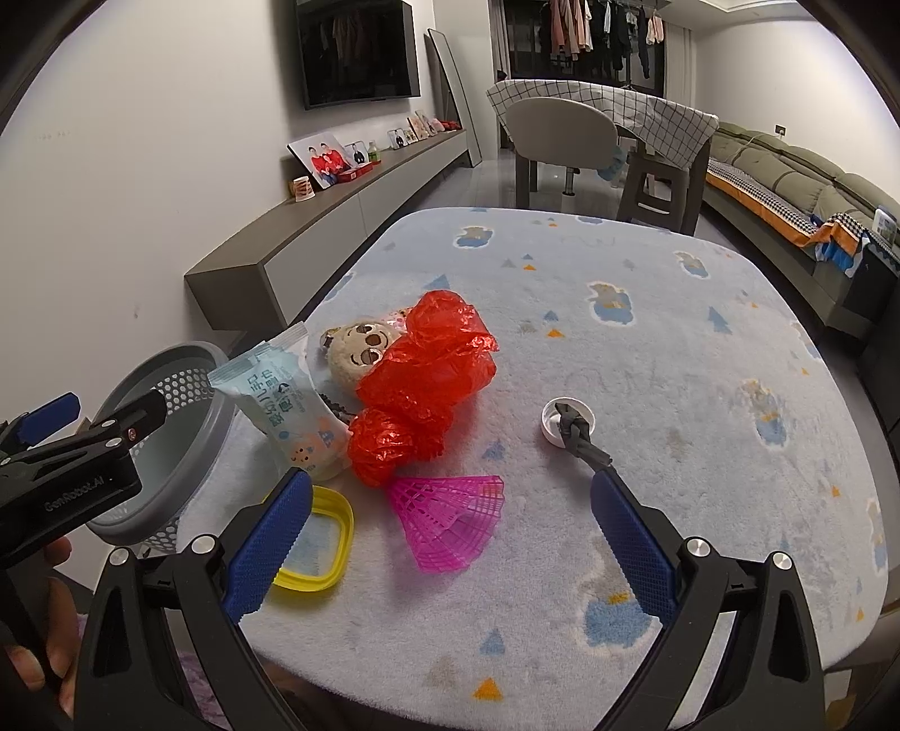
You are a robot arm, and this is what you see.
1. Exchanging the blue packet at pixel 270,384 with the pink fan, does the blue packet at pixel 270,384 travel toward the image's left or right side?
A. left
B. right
B
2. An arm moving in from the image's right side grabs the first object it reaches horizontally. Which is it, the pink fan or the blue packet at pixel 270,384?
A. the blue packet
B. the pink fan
B
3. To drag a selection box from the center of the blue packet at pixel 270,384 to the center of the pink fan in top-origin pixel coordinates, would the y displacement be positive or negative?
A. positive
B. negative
A
